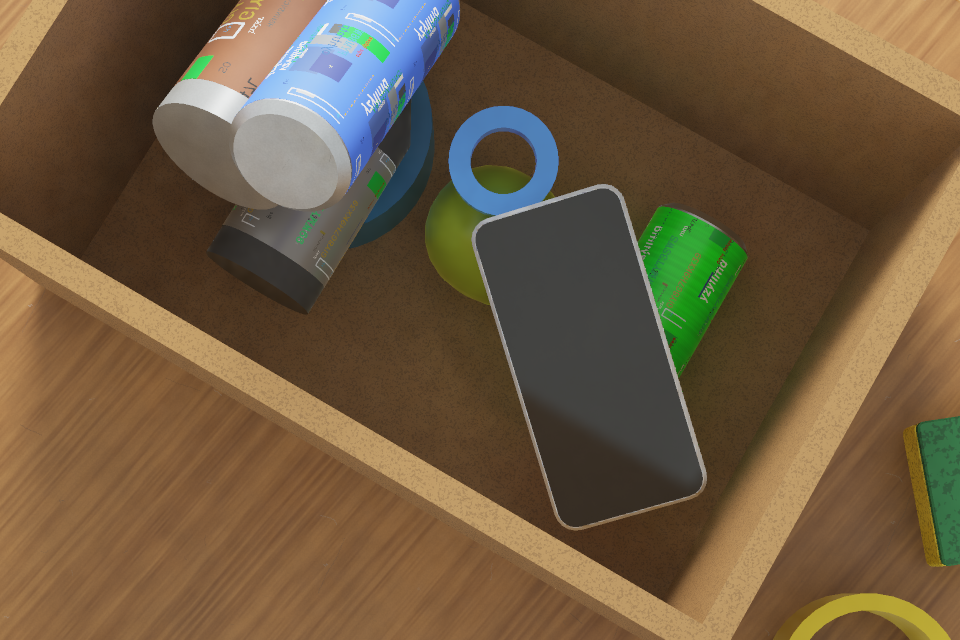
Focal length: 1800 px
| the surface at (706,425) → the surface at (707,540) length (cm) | 8.6 |
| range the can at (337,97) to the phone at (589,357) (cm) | 21.4 |
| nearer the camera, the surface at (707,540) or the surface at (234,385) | surface at (234,385) |
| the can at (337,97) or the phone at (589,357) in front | can |
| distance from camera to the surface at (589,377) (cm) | 86.1 |
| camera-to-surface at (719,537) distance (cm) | 83.2 |
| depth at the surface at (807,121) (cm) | 85.4 |
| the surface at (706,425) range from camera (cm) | 94.4 |
